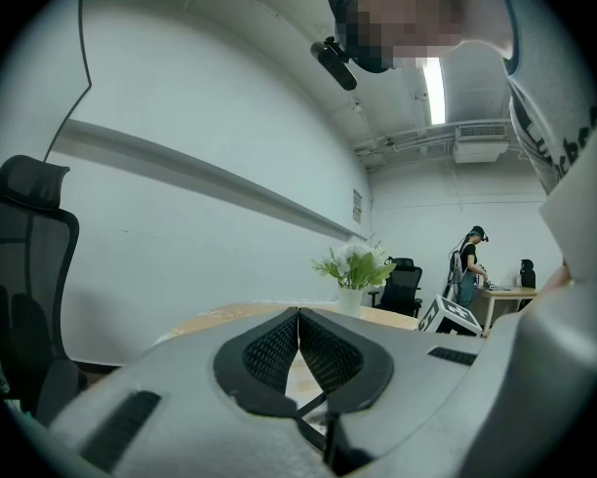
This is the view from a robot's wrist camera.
Q1. what depth is the spot at pixel (227, 320) at
(Unit: centimetres) No need to be exact.
A1. 43 cm or so.

Q2. What's the distance to the spot at pixel (207, 234) from the camera position (centimetres)? No need to be exact.
A2. Depth: 90 cm.

Q3. Could you work out the distance between the spot at pixel (335, 268) and the spot at pixel (227, 320) (centimetres)? No need to be exact.
A3. Somewhere around 41 cm.

Q4. Is the spot at pixel (302, 231) nearer the camera than the spot at pixel (335, 268), or is it the reverse?
A4. The spot at pixel (335, 268) is nearer the lens.

Q5. Compared with the spot at pixel (295, 134), is the spot at pixel (257, 158) farther from the camera? True or false?
A5. false

Q6. distance from camera to the spot at pixel (377, 123) (centimetres)? No need to be exact.
A6. Looks like 186 cm.

Q7. How far does the spot at pixel (302, 231) sit from the spot at pixel (295, 134) (centimetres)? No need to be exact.
A7. That's roughly 102 cm.

